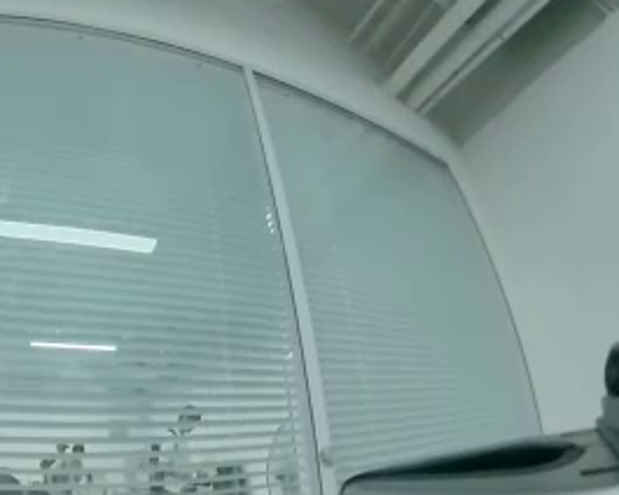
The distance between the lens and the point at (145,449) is 40.7 centimetres.
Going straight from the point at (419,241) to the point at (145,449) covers 100.5 centimetres.
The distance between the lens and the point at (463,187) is 170.3 centimetres.
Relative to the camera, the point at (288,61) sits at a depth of 139.8 centimetres.
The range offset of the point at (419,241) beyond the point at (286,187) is 25.9 centimetres.
